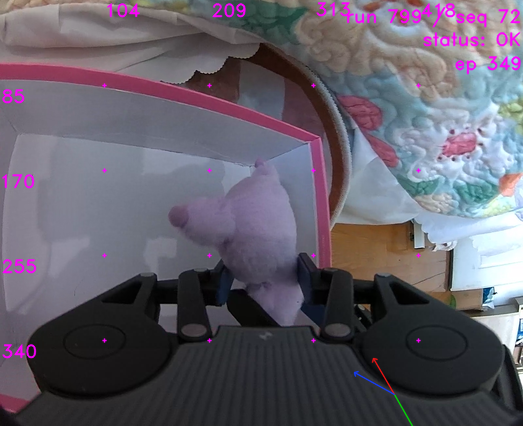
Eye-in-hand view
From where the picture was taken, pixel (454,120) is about 14.5 centimeters away.
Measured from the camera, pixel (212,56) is 19.6 centimeters away.
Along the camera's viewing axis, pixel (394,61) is 12.1 centimeters out.
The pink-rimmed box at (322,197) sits 21.0 centimeters from the camera.
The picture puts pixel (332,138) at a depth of 23.7 centimeters.
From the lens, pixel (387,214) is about 32.4 centimeters away.
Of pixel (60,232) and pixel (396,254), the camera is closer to pixel (60,232).
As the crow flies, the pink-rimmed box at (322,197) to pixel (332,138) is 6.8 centimeters.
